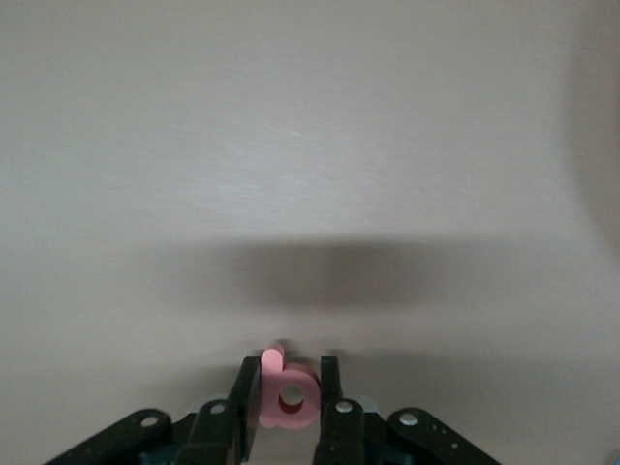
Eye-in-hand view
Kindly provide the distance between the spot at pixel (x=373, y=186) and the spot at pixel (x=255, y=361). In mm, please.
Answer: 91 millimetres
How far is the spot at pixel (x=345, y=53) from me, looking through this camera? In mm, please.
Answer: 165 millimetres
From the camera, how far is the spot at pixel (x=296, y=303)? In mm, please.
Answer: 170 millimetres
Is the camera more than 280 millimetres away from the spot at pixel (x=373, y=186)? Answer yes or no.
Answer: No
